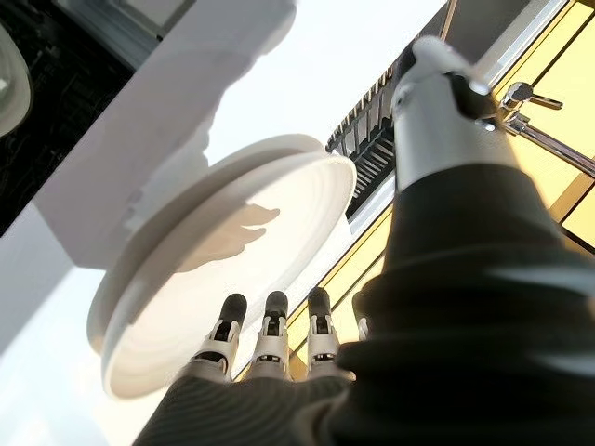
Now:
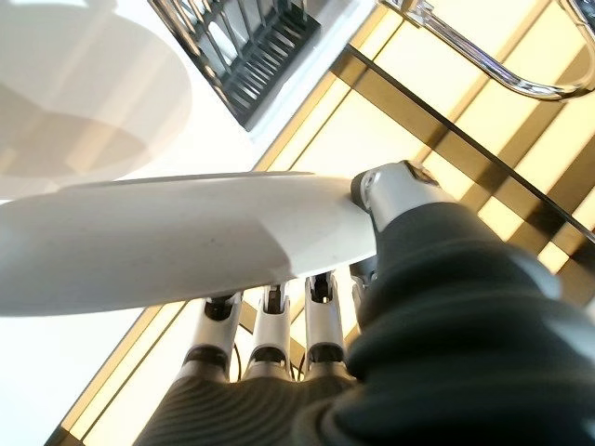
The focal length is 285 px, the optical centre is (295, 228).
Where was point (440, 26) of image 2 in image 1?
[537, 135]
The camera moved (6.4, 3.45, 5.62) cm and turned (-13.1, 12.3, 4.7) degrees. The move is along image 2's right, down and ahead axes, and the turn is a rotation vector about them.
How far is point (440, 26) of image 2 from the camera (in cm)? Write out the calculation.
Match in image 1: (537, 135)
Lens distortion: small
Corrected for the turn = (537, 135) rotated by (13.1, -12.3, -4.7) degrees = (455, 59)
Parallax in y = 59 - 26 = 33 px
Pixels from centre = 59 - 228 = -169 px
Depth = (focal length * move down - pixels from centre * move ahead) / parallax = (285 * 3.45 - (-169) * 5.62) / 33 = (983.25 - (-949.78)) / 33 = 1933.03 / 33 = 58.6 cm
